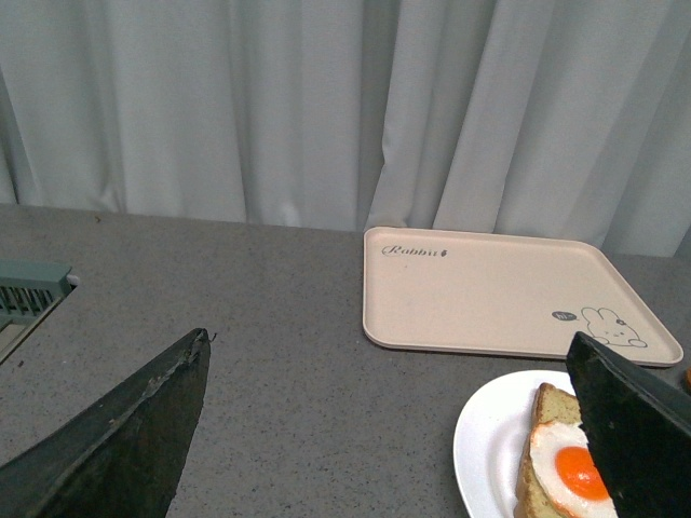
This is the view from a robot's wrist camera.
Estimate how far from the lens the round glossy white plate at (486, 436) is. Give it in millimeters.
377
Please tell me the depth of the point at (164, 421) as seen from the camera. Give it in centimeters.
7.8
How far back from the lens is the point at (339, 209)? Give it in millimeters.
685
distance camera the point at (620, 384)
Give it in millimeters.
80
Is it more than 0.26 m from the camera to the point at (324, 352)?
yes
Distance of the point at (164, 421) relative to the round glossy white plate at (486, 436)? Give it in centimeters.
35.9
